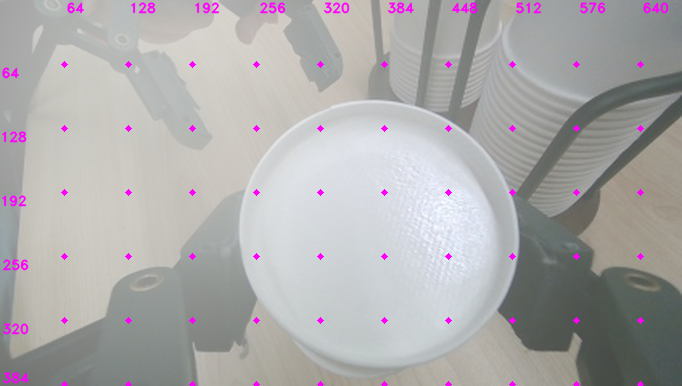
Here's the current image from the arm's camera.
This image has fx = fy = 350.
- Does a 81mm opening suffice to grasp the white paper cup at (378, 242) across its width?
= Yep.
